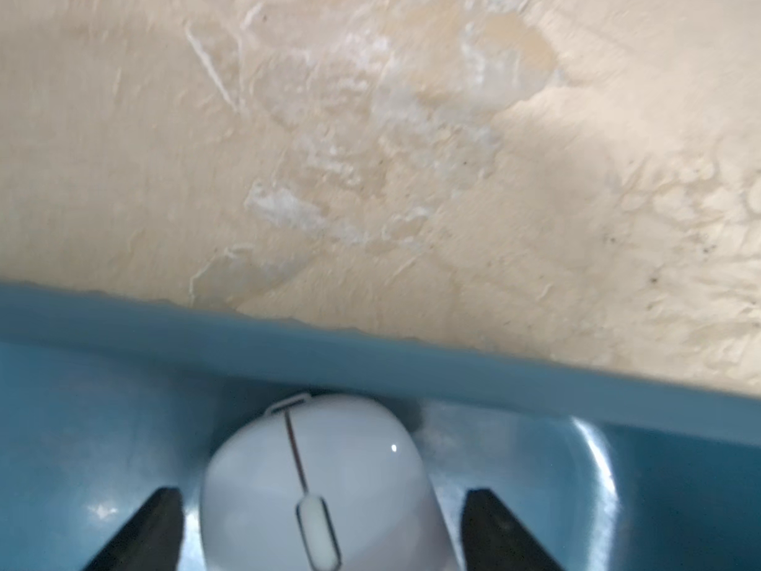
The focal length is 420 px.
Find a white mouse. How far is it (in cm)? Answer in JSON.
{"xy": [331, 563], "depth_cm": 8.5}
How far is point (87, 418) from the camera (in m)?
0.102
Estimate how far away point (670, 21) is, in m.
0.106
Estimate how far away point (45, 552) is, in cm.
10.5
